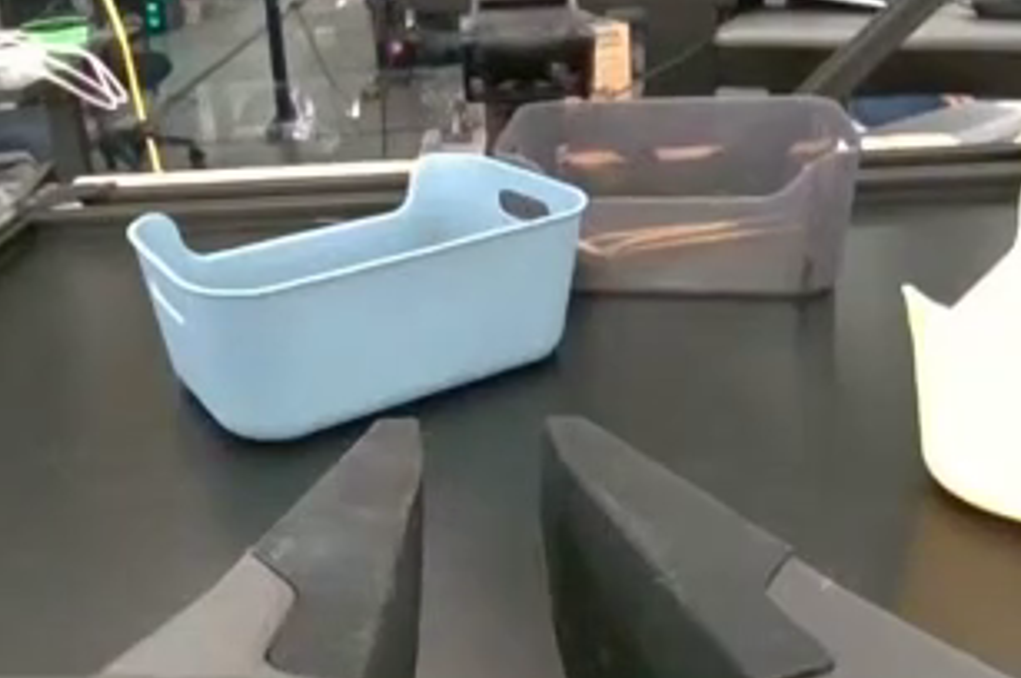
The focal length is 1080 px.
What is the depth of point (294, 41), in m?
3.539
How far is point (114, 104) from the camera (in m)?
2.382
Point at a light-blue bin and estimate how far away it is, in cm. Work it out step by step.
Location: (364, 297)
Edges: (165, 338), (575, 252)
Span in pixels = sqrt((575 - 165)^2 + (338 - 252)^2) = 419 px
Real span ≈ 19.4 cm
Depth = focal length * real span / span in pixels = 1080 * 19.4 / 419 = 50.0 cm
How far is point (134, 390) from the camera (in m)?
0.552
